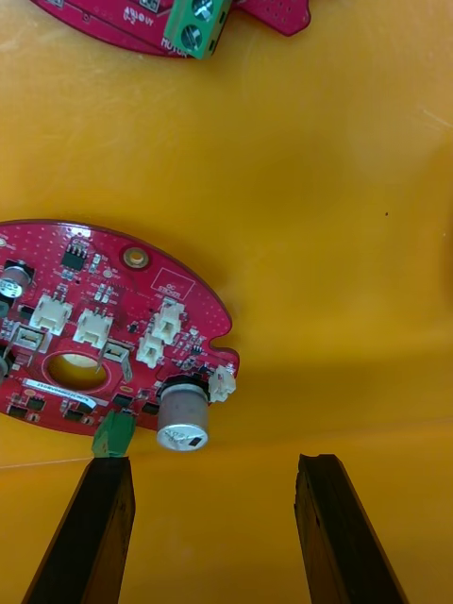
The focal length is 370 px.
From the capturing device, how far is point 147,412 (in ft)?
0.432

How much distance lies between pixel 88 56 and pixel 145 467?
5.56 inches

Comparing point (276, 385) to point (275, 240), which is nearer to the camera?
point (275, 240)

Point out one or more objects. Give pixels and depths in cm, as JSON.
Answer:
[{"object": "round red circuit board", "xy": [103, 331], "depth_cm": 10.0}]

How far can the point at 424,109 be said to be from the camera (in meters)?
0.094

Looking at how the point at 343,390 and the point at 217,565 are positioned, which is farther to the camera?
the point at 343,390

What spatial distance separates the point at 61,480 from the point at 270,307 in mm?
108

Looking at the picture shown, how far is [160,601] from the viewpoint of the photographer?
0.116 metres

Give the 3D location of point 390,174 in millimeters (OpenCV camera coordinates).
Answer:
(48, -33, 102)

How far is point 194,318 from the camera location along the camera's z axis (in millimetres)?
105

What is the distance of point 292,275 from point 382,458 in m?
0.095

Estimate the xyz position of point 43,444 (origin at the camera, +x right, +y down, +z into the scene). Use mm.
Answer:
(-68, 59, 144)

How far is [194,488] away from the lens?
144mm

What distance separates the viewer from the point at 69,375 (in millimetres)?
123

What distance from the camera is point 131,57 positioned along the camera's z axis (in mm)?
82

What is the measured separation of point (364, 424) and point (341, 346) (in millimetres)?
48

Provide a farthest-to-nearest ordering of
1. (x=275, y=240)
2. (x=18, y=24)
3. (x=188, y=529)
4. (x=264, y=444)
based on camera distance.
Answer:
(x=264, y=444) → (x=188, y=529) → (x=275, y=240) → (x=18, y=24)

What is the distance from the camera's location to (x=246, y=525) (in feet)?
0.438
